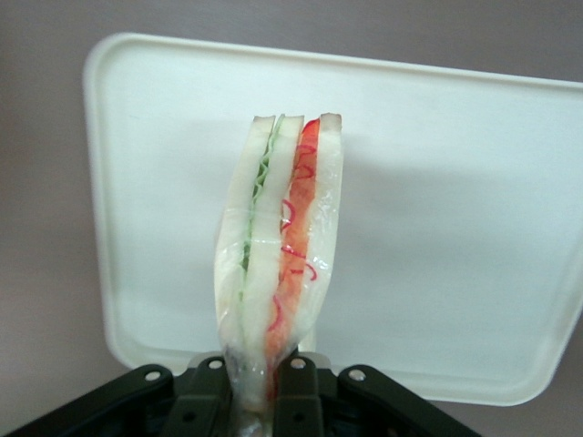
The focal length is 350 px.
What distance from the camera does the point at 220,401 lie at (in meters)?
0.09

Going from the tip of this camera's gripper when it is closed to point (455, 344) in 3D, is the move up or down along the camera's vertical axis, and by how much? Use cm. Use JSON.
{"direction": "down", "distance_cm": 5.2}

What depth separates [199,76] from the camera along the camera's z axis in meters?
0.24

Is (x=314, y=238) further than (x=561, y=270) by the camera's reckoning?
No

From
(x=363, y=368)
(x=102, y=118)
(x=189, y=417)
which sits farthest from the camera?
(x=102, y=118)

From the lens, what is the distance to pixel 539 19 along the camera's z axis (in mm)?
222

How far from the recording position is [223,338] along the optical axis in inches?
5.24

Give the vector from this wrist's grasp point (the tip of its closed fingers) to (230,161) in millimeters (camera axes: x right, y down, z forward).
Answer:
(-33, -97, 92)

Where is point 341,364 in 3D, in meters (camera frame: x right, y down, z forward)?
(0.042, 0.125, 0.312)

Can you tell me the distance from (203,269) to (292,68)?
0.543 feet

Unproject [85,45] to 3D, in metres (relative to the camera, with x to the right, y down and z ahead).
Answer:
(-0.139, -0.118, 0.234)

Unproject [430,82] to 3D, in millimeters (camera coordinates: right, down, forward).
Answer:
(91, -94, 235)

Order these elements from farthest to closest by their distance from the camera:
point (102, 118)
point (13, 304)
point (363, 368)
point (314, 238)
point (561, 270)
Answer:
point (13, 304)
point (561, 270)
point (102, 118)
point (314, 238)
point (363, 368)

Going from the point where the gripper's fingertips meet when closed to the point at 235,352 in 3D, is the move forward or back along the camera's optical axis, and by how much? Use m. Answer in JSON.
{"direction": "back", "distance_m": 0.042}

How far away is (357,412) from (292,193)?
89mm

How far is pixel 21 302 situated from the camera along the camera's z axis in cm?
30.0

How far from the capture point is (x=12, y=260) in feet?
0.94

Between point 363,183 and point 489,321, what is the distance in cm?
16.3

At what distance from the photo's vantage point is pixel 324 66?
0.23 m

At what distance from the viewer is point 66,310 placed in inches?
11.88

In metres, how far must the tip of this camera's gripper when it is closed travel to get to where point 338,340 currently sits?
0.16

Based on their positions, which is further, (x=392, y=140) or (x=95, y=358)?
(x=95, y=358)

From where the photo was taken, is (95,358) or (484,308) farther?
(95,358)

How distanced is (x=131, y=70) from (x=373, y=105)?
166mm

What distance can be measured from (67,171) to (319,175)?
208mm

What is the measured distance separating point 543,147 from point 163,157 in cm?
27.0

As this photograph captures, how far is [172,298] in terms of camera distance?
29.4 cm
